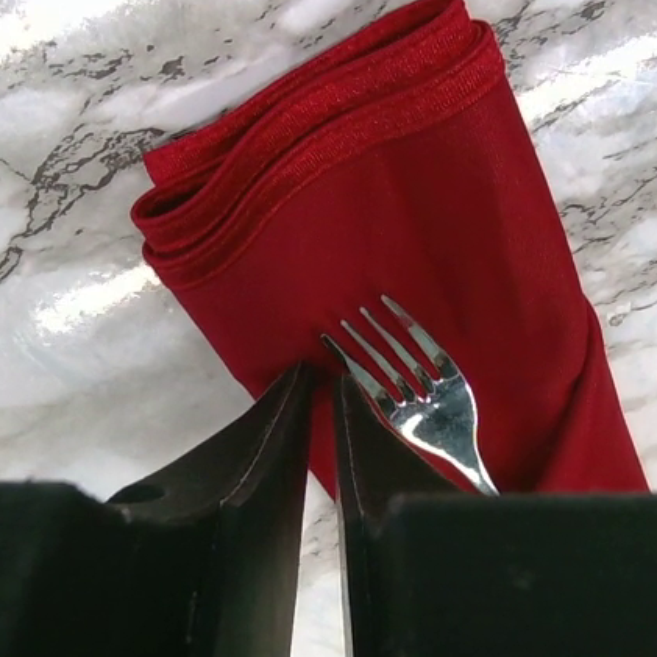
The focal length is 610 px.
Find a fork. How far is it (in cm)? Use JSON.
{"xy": [433, 420], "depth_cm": 16.1}
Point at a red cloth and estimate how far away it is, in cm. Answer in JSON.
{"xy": [381, 170], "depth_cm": 13.1}
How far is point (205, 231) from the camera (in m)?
0.133
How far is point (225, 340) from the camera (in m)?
0.147
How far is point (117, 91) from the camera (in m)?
0.120
